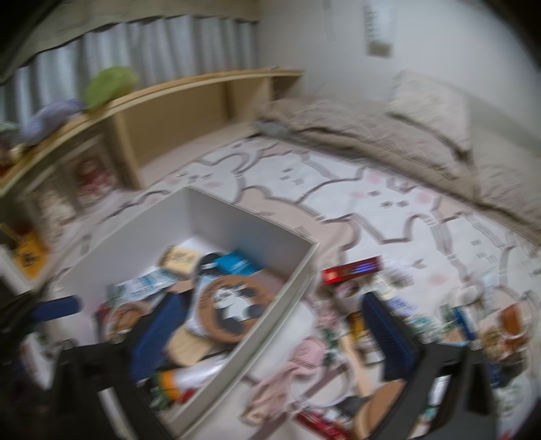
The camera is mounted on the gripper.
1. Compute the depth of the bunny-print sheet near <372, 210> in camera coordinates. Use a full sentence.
The distance from the camera to the bunny-print sheet near <372, 210> is 0.480m.
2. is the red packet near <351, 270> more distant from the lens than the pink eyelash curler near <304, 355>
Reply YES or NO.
YES
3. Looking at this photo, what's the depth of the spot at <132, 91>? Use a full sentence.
The spot at <132, 91> appears at a camera distance of 0.388m.
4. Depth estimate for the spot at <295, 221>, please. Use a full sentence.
In camera coordinates, the spot at <295, 221> has a depth of 0.472m.
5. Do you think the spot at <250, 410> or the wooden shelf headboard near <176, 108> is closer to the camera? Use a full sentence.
For the spot at <250, 410> versus the wooden shelf headboard near <176, 108>, closer to the camera is the spot at <250, 410>.
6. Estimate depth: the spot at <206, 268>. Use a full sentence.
Measured from the camera, the spot at <206, 268> is 0.333m away.
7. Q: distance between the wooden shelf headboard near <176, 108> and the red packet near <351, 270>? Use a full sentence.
The distance separating the wooden shelf headboard near <176, 108> and the red packet near <351, 270> is roughly 0.917m.
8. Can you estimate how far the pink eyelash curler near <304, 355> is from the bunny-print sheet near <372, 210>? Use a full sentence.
The bunny-print sheet near <372, 210> and the pink eyelash curler near <304, 355> sit about 0.388m from each other.
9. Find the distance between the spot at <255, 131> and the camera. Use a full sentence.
The scene depth at the spot at <255, 131> is 0.864m.
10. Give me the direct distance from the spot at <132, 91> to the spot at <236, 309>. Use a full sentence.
The direct distance between the spot at <132, 91> and the spot at <236, 309> works out to 0.624m.
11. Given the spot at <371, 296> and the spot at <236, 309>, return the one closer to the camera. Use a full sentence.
Between the spot at <371, 296> and the spot at <236, 309>, the lens is nearest to the spot at <371, 296>.
